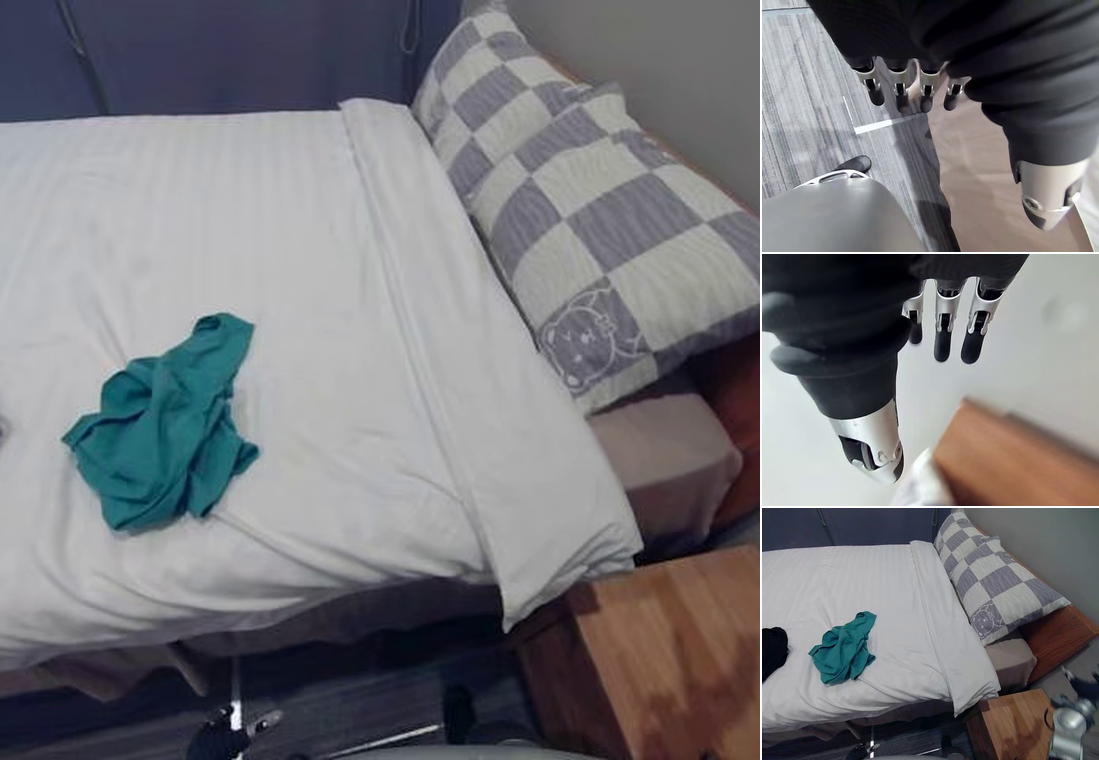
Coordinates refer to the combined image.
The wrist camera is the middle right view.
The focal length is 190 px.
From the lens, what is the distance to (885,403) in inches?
3.06

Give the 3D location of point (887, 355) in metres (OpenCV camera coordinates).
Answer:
(-0.015, -0.009, 0.063)

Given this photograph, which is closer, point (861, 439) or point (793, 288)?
point (793, 288)

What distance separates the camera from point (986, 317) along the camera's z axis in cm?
15.5

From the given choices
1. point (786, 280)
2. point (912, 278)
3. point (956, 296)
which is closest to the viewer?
point (786, 280)

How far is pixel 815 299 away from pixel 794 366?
2.4cm

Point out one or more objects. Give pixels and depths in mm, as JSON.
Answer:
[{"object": "thumbs", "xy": [872, 447], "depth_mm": 80}]

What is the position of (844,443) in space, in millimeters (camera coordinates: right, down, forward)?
(-37, 27, 79)

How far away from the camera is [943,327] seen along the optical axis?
6.59 inches

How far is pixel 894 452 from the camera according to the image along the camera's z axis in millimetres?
93

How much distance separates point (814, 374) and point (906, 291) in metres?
0.039

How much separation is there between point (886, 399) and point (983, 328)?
0.398 ft

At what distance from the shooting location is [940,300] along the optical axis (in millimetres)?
149

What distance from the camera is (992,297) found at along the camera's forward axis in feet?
0.436

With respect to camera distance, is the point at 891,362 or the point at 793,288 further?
the point at 891,362

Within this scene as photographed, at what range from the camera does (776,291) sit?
0.142 ft

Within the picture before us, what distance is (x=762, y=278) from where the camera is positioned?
4.1 centimetres

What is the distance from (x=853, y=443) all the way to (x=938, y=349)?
0.130m
